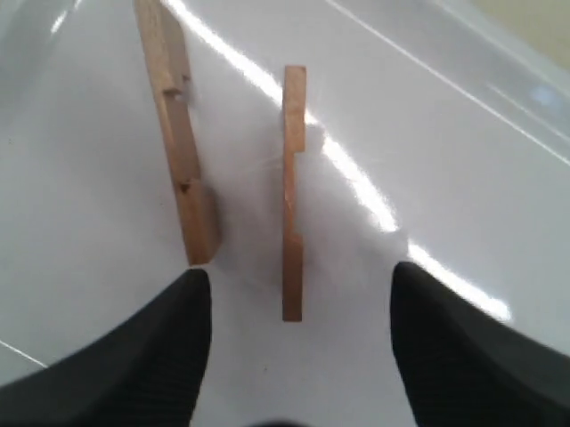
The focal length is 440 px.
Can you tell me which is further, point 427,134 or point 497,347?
point 427,134

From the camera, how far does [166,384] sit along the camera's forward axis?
0.272ft

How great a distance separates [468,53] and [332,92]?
0.05 m

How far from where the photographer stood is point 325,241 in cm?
15.6

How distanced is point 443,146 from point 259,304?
86mm

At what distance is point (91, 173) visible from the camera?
0.490 feet

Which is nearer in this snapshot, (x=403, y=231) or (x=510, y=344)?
(x=510, y=344)

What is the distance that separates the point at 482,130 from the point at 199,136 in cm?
9.8

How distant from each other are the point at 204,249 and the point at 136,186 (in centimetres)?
4.0

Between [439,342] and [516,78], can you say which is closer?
[439,342]

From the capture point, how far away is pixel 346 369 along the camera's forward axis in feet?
0.53

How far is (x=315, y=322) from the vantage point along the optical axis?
159mm

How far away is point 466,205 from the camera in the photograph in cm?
15.6

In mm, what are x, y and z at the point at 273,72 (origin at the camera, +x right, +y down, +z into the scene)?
(-3, -42, 148)

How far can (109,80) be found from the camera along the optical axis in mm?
146

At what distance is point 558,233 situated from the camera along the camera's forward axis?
0.523 feet

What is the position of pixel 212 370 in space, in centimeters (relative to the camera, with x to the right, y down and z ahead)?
(-2.6, 6.4, 16.0)

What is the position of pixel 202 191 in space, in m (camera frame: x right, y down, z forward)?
(-0.025, -0.001, 0.137)

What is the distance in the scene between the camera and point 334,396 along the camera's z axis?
0.16m

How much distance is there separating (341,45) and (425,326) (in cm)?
9.6

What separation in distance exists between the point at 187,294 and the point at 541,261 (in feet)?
0.43
